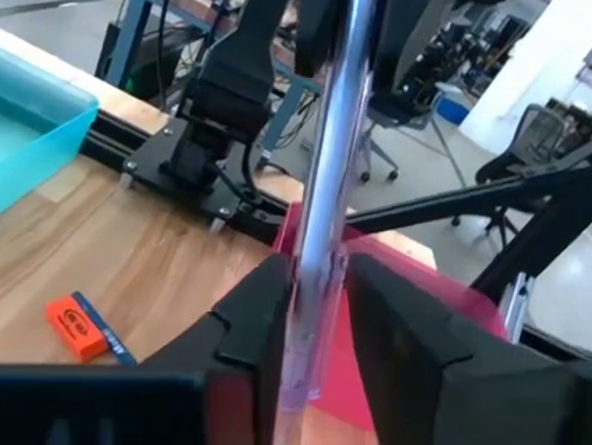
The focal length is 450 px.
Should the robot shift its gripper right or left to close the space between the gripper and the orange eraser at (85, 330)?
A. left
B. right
A
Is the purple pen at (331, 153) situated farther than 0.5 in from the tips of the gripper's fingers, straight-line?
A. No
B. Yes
B
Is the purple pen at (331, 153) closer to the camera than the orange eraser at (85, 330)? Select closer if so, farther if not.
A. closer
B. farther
A
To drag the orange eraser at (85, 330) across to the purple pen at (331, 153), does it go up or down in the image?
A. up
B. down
A
